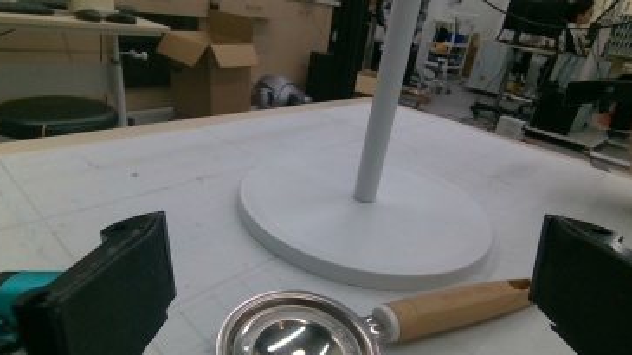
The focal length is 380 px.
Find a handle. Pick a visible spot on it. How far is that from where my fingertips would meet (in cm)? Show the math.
Where the fingertips would meet: pixel (345, 232), depth: about 11.4 cm
Handle: pixel (416, 316), depth: about 19.1 cm
Forward = object depth - fingertip depth = 19.1 - 11.4 = 7.7 cm
Right of the fingertips: about 4.3 cm
Down from the fingertips: about 4.8 cm
Distance = sqrt(forward^2 + right^2 + down^2) = sqrt(7.7^2 + 4.3^2 + 4.8^2) = 10.0 cm
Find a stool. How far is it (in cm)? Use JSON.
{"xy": [33, 116], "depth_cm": 99.1}
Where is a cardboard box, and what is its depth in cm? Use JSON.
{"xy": [212, 54], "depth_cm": 209.0}
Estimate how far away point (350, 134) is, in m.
0.515
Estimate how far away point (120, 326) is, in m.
0.067
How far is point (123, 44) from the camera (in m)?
2.155
